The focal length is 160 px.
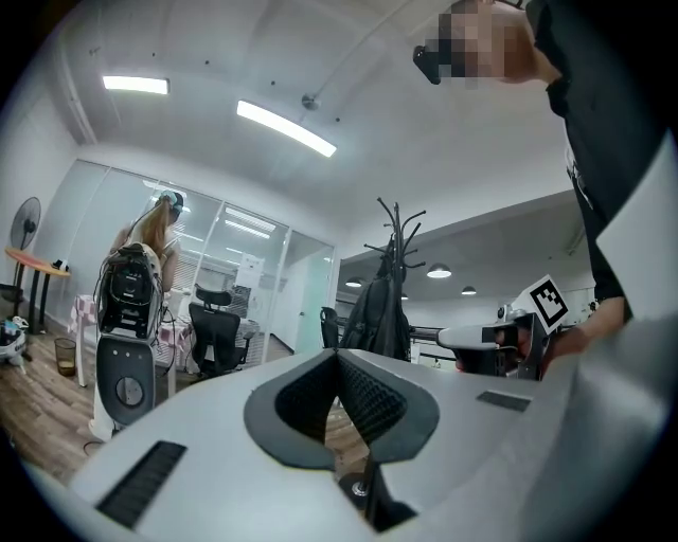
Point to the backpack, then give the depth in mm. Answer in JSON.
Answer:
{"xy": [378, 319], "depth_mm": 593}

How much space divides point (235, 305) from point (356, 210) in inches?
105.97

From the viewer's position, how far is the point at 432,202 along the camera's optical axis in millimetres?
1742

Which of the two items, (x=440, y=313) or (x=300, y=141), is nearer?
(x=300, y=141)

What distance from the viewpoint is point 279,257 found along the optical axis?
232.1cm

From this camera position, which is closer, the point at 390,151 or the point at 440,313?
the point at 390,151

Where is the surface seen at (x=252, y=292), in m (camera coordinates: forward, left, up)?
(2.025, 1.157, -0.315)

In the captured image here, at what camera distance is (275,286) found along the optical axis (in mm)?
2209

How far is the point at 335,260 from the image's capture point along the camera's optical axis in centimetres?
288.0

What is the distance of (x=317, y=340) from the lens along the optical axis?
253.8 centimetres

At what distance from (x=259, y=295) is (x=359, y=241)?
6.024ft

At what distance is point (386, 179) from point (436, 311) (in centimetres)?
557.9

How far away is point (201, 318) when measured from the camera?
1.13 m

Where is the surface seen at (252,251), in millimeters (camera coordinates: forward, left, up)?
(2107, 1201, 260)

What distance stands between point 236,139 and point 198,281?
2.20 meters

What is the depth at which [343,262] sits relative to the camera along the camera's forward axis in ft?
9.96

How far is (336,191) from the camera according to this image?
2771 millimetres

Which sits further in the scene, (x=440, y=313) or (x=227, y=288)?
(x=440, y=313)
